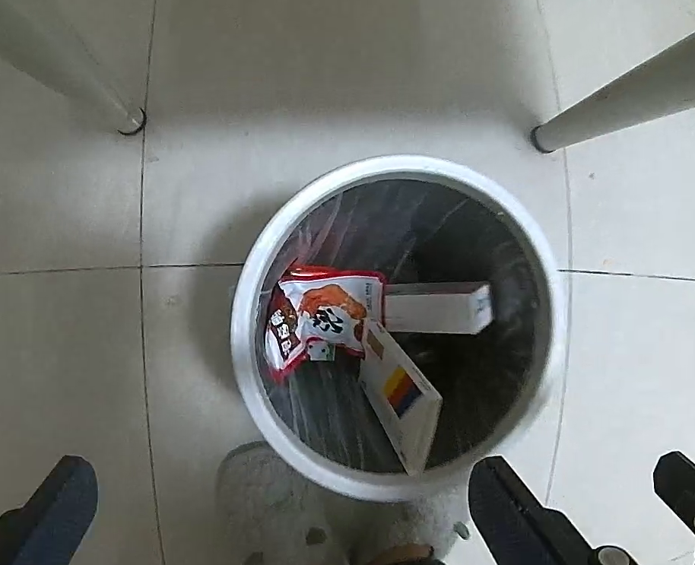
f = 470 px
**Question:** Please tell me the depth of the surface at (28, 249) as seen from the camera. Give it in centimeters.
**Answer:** 56.4 centimeters.

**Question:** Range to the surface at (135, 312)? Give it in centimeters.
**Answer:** 59.1 centimeters.

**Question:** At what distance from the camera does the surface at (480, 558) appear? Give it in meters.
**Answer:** 0.659 meters.

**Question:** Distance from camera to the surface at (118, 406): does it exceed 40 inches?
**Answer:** No.

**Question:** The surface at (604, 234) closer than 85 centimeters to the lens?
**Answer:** Yes.

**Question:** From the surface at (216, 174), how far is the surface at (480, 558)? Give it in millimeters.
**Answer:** 725 millimeters.

